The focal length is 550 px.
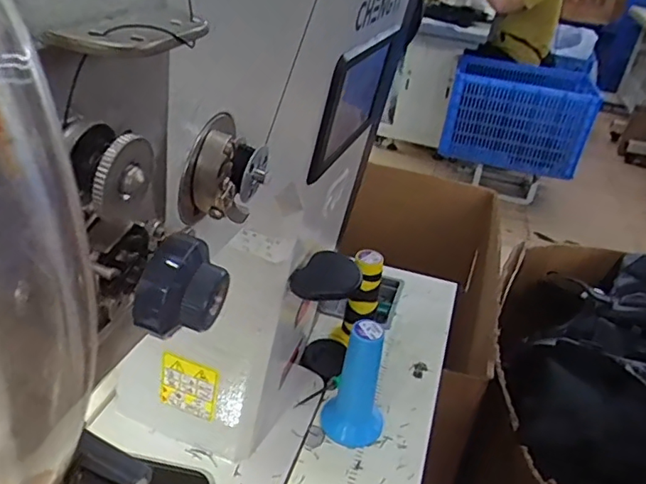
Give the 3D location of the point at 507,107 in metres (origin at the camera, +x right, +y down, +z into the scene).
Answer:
(0.876, -0.638, 2.616)

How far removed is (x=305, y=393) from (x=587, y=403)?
0.364 meters

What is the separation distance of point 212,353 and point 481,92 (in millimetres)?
2453

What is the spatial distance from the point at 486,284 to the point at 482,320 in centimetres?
8.5

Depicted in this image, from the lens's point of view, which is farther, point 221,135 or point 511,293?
point 511,293

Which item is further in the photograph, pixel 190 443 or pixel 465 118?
pixel 465 118

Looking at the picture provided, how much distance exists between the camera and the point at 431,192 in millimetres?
1454

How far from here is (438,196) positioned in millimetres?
1462

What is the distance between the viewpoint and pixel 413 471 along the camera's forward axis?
0.506 metres

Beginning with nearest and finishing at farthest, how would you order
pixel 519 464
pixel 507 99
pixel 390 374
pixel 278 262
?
pixel 278 262 → pixel 390 374 → pixel 519 464 → pixel 507 99

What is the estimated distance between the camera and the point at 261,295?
38.7cm

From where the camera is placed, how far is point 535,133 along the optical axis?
263.8 cm

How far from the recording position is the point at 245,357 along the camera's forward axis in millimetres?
421

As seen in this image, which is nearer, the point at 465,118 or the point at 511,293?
the point at 511,293

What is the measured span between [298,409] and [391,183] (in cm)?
98.6

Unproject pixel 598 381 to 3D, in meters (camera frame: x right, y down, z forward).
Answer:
(0.338, 0.171, 0.677)

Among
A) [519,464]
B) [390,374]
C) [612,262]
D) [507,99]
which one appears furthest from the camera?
[507,99]

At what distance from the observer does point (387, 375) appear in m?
0.606

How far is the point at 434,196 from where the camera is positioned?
1.467 m

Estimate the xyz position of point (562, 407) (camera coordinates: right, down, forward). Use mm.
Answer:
(301, 208, 693)

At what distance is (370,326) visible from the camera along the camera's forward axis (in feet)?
1.606

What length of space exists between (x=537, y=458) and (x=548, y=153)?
2.223 metres
